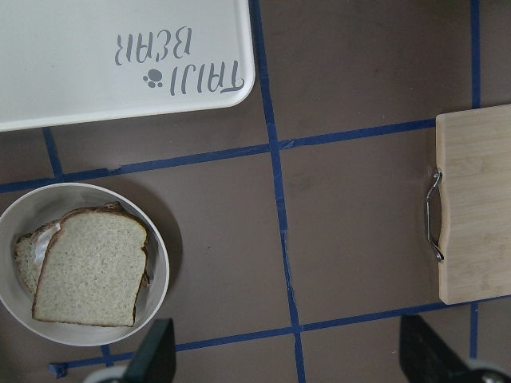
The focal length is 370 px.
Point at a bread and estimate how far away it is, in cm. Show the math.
Position in the image: (93, 271)
Edges: (81, 323), (106, 205)
Apparent span = √((106 − 81)² + (323 − 205)²) = 121 px
Physical span ≈ 14.2 cm
Distance = focal length × physical span ÷ apparent span = 370 × 14.2 ÷ 121 = 43.4 cm
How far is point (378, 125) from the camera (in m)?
0.425
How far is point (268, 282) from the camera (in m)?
0.463
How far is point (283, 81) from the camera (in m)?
0.408
